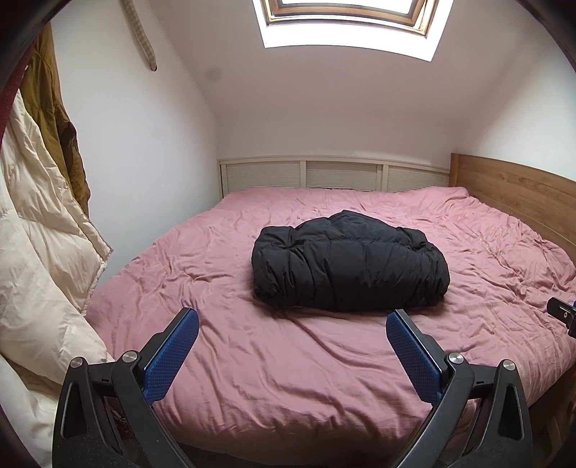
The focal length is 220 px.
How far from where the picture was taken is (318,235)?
557 mm

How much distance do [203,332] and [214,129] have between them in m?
1.839

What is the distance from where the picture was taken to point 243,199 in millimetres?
1482

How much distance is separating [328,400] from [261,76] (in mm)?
1768

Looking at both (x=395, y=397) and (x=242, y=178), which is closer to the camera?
(x=395, y=397)

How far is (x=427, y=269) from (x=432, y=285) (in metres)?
0.041

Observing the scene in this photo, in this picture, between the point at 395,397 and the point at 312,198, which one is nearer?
the point at 395,397

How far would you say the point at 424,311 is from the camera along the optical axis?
461mm

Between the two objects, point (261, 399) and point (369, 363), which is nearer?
point (261, 399)

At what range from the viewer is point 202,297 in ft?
1.663

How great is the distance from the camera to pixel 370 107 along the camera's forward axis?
145.3cm

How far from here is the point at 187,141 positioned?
135.6cm

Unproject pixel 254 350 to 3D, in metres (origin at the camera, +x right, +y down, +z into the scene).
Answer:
(-0.066, 0.192, 0.368)

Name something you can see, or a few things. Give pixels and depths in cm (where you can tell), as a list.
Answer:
- black padded jacket [349, 266]: 45.7 cm
- skylight [349, 21]

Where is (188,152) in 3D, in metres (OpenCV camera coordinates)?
(-0.745, -0.675, 1.396)

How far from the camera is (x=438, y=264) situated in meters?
0.463

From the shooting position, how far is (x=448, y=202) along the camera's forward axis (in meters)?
1.199

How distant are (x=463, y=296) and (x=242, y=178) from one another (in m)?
1.933
